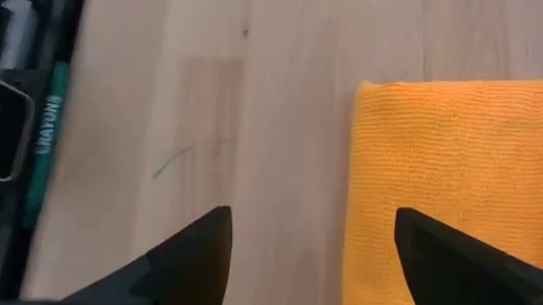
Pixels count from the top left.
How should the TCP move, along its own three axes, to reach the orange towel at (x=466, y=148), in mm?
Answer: right 64 millimetres, up 7 millimetres, forward 49 millimetres
